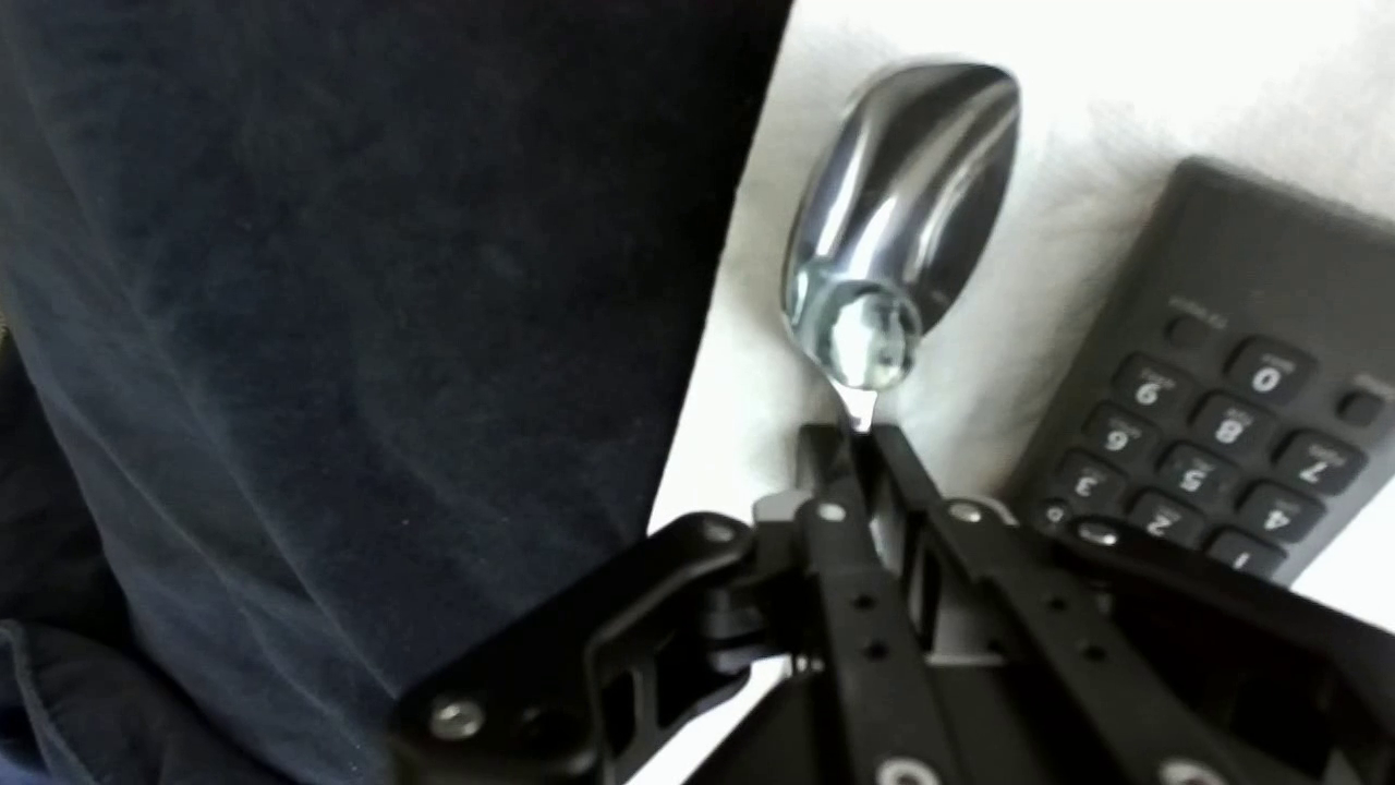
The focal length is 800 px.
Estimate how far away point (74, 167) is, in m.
0.168
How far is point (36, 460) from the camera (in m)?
0.362
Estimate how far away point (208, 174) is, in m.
0.170
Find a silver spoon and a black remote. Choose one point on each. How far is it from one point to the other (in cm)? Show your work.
Silver spoon: pixel (908, 183), depth: about 13.5 cm
Black remote: pixel (1213, 437), depth: about 13.7 cm
Gap across the image: about 6.8 cm
Depth gap = 13.7 - 13.5 = 0.2 cm
Distance = sqrt(gap across the image^2 + depth gap^2) = sqrt(6.8^2 + 0.2^2) = 6.8 cm
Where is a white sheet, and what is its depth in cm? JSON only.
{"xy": [1242, 80], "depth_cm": 13.1}
